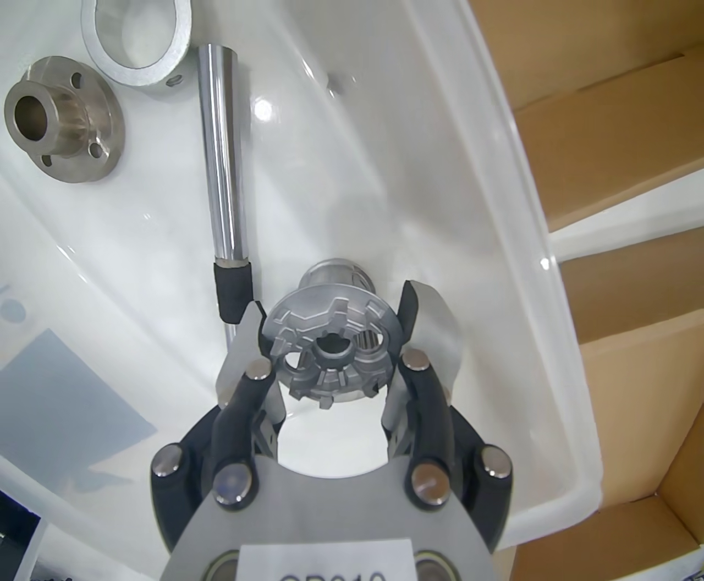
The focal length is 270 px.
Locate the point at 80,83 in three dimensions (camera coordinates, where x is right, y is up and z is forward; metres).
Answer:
(-0.127, 0.096, 0.111)

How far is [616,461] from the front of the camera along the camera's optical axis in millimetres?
227

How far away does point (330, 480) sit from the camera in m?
0.06

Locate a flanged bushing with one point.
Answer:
[62, 132]

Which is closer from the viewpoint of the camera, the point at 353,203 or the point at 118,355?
the point at 353,203

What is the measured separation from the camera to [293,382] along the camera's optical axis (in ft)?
0.35

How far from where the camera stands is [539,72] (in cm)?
11.1

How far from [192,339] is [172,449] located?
0.390 ft

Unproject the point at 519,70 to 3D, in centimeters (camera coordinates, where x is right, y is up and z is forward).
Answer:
(7.7, 9.7, 11.1)

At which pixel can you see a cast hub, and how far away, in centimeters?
(330, 341), 11.0 centimeters

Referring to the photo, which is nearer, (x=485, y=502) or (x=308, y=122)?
(x=485, y=502)

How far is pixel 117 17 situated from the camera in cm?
9.9

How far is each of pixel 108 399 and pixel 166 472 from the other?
0.613ft

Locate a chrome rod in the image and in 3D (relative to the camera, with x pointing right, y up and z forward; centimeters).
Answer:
(222, 164), at (-6.0, 5.7, 12.3)

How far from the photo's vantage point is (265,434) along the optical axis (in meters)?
0.08

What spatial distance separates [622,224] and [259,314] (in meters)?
0.22

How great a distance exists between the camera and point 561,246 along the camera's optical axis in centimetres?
15.9

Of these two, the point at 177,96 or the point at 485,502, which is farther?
the point at 177,96

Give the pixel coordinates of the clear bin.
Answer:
[528, 274]

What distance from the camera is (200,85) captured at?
11.2 cm

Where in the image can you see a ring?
[138, 50]

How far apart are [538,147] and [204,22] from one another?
0.521 feet
